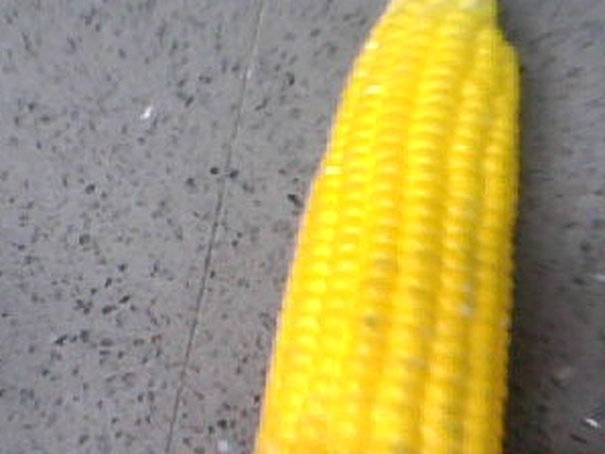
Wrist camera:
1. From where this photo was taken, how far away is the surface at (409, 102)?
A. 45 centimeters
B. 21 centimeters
B.
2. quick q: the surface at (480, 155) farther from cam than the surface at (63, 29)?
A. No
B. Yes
A.
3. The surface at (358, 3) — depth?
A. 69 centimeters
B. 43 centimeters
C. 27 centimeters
C.
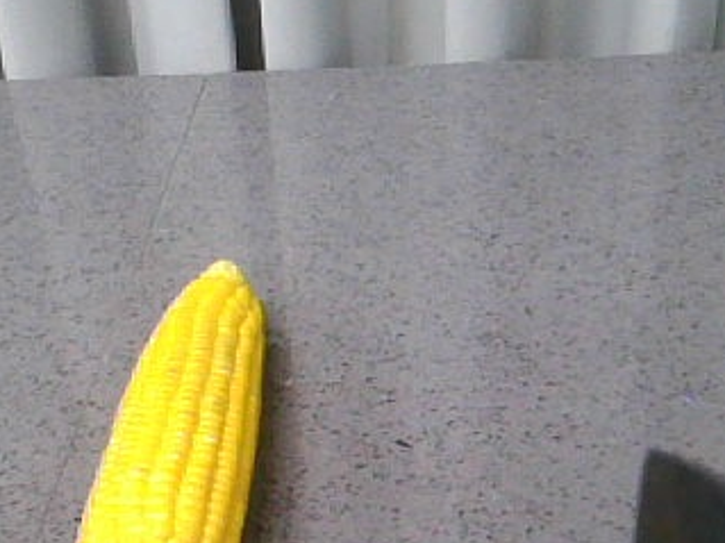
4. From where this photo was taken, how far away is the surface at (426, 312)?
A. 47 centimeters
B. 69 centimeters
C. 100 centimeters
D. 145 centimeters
A.
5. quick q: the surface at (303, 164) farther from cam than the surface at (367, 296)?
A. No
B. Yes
B.
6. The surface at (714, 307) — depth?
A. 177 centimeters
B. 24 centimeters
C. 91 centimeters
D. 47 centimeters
D.
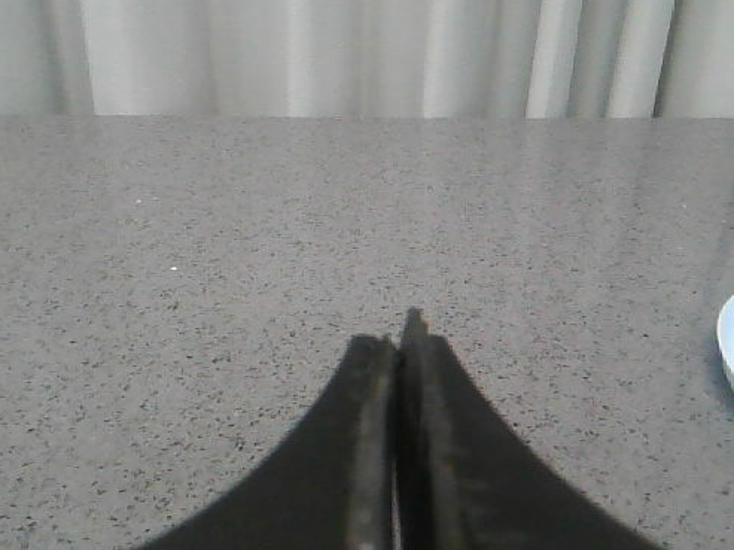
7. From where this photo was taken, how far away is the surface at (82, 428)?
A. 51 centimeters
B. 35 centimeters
B.
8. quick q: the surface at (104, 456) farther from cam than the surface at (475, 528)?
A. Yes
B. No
A.
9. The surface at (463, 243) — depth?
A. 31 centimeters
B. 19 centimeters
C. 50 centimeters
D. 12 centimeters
C.
